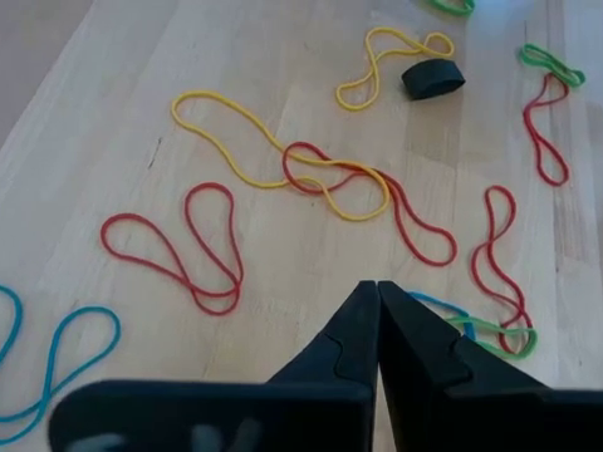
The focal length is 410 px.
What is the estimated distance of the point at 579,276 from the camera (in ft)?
0.999

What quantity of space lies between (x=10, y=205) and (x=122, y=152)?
63 mm

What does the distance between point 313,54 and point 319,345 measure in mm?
287

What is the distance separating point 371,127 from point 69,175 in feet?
0.653

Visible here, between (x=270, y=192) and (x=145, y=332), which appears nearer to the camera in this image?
(x=145, y=332)

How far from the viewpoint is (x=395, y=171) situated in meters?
0.294

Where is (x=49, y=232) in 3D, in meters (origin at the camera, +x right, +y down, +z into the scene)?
(-0.132, 0.004, 0.222)

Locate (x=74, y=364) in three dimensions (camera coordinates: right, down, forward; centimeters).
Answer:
(-11.0, 6.8, 20.3)

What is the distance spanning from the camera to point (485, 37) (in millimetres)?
377

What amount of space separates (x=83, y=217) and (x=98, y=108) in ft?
0.233

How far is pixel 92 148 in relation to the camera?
0.244 meters

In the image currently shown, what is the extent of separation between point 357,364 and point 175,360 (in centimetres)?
17.6

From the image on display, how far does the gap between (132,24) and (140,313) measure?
0.194 metres

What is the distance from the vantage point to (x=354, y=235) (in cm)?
26.7

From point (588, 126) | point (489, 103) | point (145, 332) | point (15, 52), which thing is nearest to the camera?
point (145, 332)

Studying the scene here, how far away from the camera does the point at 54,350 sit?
0.664 ft

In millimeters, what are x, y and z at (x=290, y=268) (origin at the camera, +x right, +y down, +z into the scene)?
(-6, 26, 248)

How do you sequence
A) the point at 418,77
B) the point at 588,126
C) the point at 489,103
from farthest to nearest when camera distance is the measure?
the point at 588,126
the point at 489,103
the point at 418,77

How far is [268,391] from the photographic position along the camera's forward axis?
35 mm

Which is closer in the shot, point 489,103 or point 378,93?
point 378,93

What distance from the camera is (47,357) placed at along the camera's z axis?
202 millimetres

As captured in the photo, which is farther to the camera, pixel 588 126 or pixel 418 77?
pixel 588 126

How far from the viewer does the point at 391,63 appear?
0.332 m
